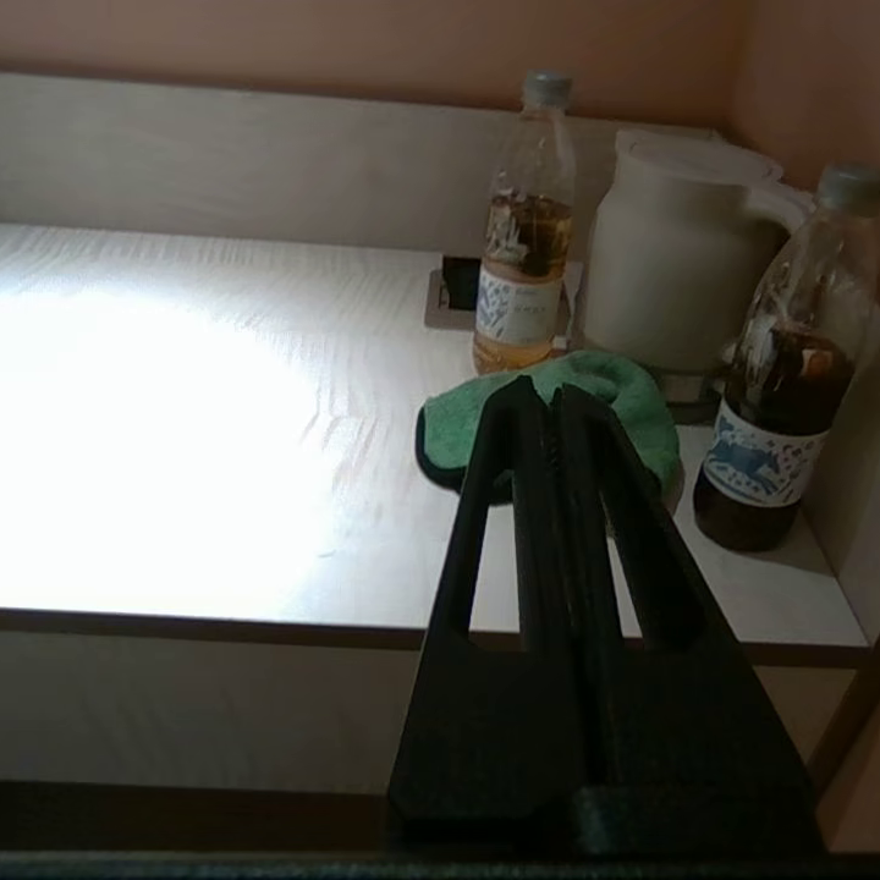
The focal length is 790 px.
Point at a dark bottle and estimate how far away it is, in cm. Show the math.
Pixel: (799, 344)
Opposite edges: (718, 543), (870, 168)
Apparent size = sqrt((870 - 718)**2 + (543 - 168)**2) = 405 px
Physical size ~ 23.2 cm
Distance = focal length * physical size / apparent size = 790 * 23.2 / 405 = 45.3 cm
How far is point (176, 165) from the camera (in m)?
0.771
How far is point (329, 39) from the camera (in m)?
0.727
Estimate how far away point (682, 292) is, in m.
0.544
